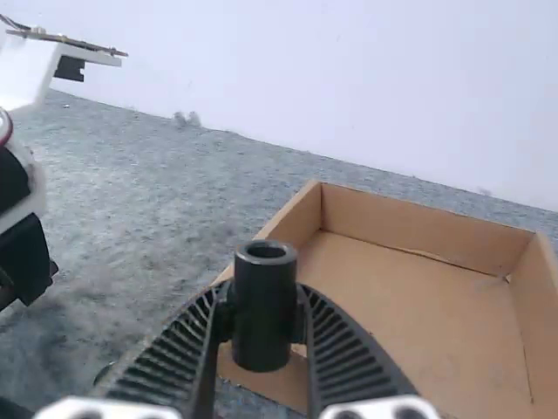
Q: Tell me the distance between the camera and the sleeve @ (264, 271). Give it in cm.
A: roughly 11.1 cm
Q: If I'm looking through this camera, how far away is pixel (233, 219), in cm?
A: roughly 33.8 cm
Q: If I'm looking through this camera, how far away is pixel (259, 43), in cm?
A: roughly 44.7 cm
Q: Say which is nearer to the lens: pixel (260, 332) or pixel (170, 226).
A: pixel (260, 332)
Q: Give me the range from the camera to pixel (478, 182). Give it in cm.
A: roughly 41.3 cm
